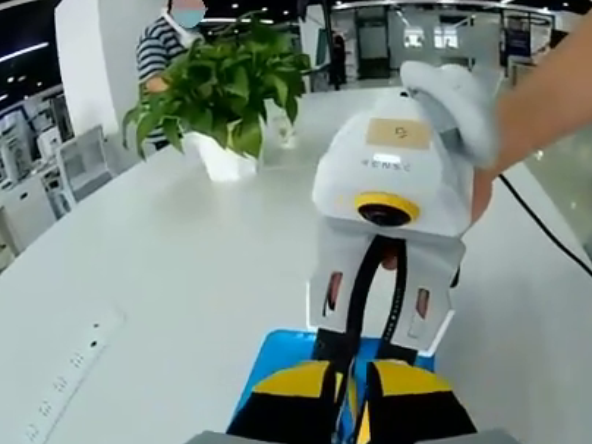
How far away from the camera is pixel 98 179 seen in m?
2.047

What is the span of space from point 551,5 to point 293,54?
6.624 meters

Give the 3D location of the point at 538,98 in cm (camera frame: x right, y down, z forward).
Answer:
(17.7, -9.5, 16.5)

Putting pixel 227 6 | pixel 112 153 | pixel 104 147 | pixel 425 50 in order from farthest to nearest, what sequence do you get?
1. pixel 425 50
2. pixel 227 6
3. pixel 112 153
4. pixel 104 147

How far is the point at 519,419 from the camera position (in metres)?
0.149

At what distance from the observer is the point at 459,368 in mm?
207

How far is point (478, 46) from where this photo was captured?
14.633ft

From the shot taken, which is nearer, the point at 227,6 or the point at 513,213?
the point at 513,213

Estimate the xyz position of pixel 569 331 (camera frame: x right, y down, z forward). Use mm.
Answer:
(247, 106, 190)

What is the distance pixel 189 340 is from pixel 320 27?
6.152 feet

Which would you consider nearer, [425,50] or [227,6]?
[227,6]

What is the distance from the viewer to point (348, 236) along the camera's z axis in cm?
17.3

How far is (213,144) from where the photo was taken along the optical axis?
62.2 centimetres

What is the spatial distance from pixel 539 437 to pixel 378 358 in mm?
153

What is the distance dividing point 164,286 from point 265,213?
203 mm

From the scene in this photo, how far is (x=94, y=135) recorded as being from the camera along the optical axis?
77.76 inches

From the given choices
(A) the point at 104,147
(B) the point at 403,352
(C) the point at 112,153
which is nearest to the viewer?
(B) the point at 403,352

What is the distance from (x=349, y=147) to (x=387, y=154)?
1.6 centimetres

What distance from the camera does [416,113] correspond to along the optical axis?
0.114m

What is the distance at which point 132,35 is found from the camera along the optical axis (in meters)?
2.424

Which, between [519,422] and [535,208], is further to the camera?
[535,208]

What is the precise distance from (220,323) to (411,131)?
278 mm

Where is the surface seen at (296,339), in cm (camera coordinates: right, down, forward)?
(-0.1, 8.7, 21.9)
